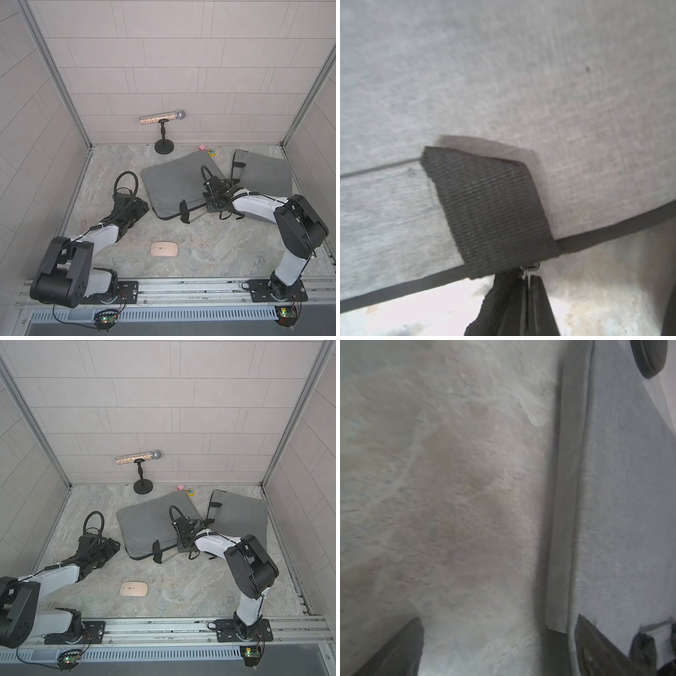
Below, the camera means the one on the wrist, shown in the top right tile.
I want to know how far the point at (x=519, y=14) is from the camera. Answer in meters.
I'd estimate 0.079 m.
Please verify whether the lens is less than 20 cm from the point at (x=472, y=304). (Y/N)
Y
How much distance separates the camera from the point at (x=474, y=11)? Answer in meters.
Roughly 0.082 m from the viewpoint.
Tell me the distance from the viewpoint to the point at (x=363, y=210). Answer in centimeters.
About 8.6 cm.
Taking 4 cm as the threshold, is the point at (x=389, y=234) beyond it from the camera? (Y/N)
Y
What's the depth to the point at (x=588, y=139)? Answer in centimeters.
Somewhere near 7.7 cm.
